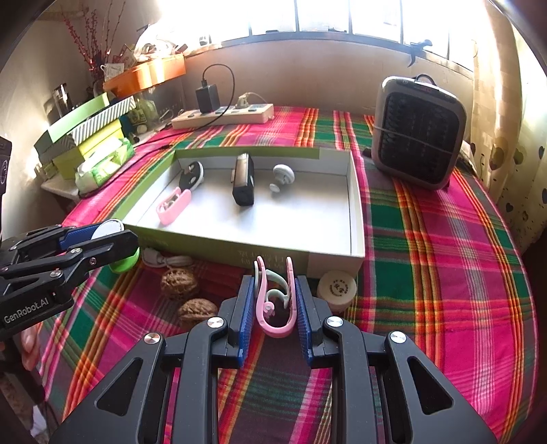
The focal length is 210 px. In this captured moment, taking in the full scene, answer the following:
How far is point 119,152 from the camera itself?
0.33 meters

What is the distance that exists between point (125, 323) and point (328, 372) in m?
0.17

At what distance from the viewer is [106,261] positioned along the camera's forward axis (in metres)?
0.10

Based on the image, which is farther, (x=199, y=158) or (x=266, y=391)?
(x=199, y=158)

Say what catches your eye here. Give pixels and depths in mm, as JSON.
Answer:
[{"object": "heater", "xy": [419, 132], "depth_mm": 177}, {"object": "desk", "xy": [427, 246], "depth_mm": 165}]

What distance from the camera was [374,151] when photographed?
0.24m

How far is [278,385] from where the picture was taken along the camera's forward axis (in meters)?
0.11

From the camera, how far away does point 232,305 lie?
9.2cm

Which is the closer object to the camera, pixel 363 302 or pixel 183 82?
pixel 363 302

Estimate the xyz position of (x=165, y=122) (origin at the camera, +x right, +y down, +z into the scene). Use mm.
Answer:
(-325, -328, 527)

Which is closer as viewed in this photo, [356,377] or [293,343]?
[356,377]

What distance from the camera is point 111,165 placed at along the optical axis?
0.31 meters

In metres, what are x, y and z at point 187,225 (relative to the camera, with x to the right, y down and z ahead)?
(-0.088, -0.004, 0.208)

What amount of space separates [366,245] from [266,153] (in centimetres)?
15.7

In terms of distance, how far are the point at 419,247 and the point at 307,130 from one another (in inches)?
11.28

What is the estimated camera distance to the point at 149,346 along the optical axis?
0.06 meters

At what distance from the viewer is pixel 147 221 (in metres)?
0.22

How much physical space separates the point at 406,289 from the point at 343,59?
0.55 meters
